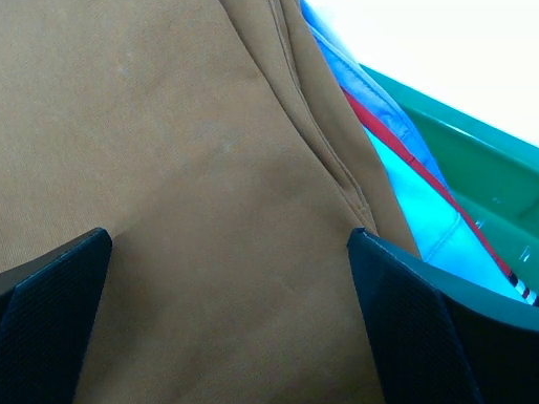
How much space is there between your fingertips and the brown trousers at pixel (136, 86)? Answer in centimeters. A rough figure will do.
8 cm
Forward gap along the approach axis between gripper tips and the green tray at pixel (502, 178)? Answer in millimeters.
48 mm
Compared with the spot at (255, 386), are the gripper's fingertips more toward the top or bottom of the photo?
top
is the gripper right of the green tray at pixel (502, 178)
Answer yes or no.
no
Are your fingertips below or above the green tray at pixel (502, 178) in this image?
below
